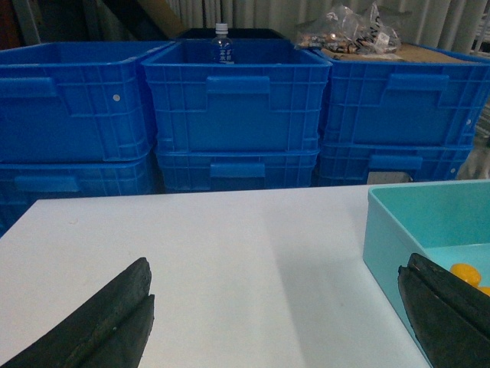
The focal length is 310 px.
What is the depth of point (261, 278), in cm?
37.8
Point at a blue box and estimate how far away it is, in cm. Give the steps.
Pixel: (210, 172)
Opposite edges: (163, 172), (312, 170)
Apparent span = √((312 − 163)² + (172 − 170)²) = 149 px
Real span ≈ 28.7 cm
Distance = focal length × real span / apparent span = 310 × 28.7 / 149 = 59.7 cm
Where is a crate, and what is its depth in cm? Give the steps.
Pixel: (257, 103)
Opposite edges: (153, 97), (321, 94)
Apparent span = √((321 − 153)² + (97 − 94)²) = 168 px
Real span ≈ 28.7 cm
Distance = focal length × real span / apparent span = 310 × 28.7 / 168 = 53.0 cm
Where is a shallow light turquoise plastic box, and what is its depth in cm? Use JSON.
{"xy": [400, 230], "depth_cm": 29.9}
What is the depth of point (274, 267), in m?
0.39
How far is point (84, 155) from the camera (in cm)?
52.3
